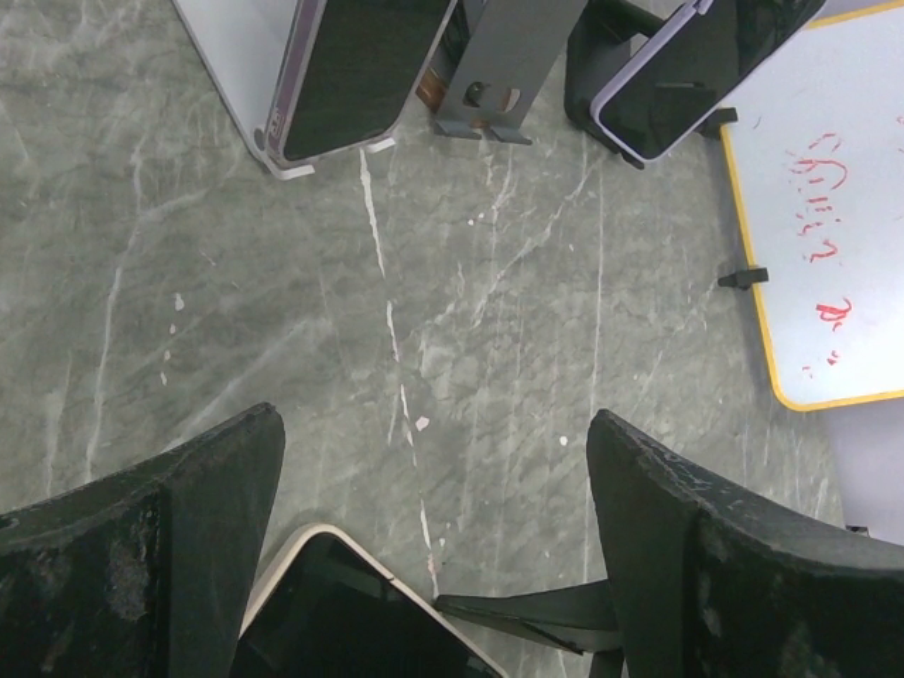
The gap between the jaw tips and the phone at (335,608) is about 143 millimetres.
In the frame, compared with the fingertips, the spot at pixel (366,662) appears lower.
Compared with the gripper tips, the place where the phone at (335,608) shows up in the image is lower.
